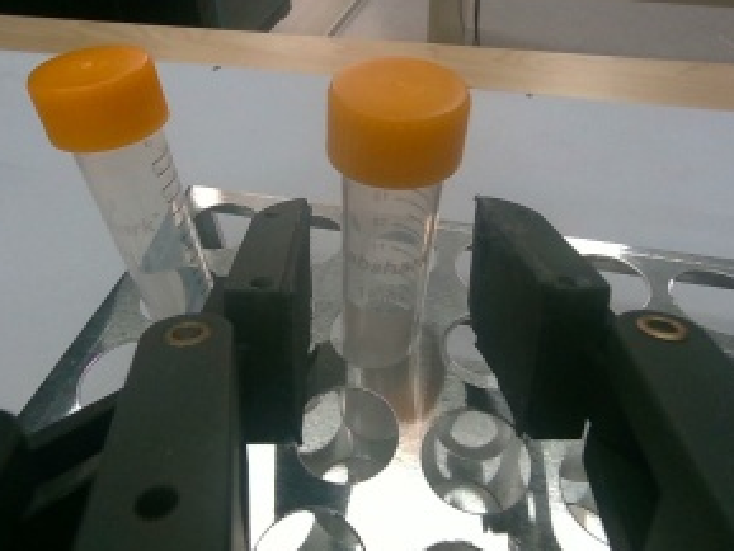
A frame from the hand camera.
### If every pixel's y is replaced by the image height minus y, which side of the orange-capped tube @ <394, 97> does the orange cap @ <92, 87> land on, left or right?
left

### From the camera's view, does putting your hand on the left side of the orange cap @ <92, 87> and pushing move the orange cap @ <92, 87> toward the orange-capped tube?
yes

